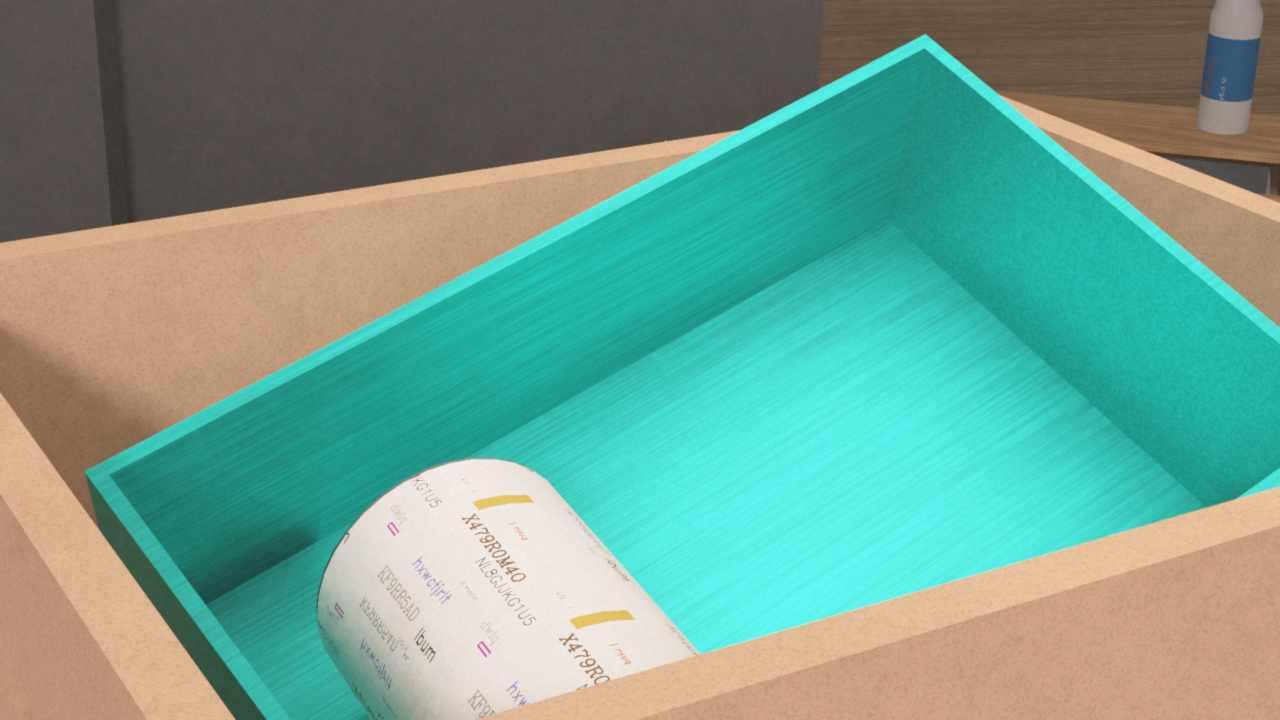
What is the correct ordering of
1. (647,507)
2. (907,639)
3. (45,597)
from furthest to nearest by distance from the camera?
(647,507)
(45,597)
(907,639)

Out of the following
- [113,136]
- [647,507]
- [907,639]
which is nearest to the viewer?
[907,639]

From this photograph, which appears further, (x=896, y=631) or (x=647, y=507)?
(x=647, y=507)

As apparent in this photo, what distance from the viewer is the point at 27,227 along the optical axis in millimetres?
780

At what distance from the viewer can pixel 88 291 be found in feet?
1.960

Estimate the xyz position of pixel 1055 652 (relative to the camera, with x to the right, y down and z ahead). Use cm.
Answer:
(8.5, 6.0, 42.5)

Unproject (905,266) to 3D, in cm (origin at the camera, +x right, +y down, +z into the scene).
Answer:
(8.7, -3.1, 68.3)

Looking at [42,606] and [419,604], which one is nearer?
[42,606]

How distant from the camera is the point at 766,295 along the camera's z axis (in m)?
0.672

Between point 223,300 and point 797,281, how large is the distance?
0.184 metres

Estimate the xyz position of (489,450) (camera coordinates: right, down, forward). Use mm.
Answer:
(-45, 27, 626)

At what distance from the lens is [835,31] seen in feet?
16.202

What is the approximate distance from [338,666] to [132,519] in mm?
66

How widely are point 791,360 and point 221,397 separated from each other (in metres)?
0.176

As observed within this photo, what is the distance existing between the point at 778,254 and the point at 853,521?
0.096m

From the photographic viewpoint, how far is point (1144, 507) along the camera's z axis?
626 millimetres

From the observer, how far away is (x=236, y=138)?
79.3cm

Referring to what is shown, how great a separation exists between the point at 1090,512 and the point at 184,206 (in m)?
0.374

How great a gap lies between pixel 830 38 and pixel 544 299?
4.370 meters

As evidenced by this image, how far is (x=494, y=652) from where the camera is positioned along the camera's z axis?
48.0cm

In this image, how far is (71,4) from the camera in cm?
74.7

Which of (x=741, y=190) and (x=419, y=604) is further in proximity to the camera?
(x=741, y=190)

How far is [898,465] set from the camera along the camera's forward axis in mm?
631
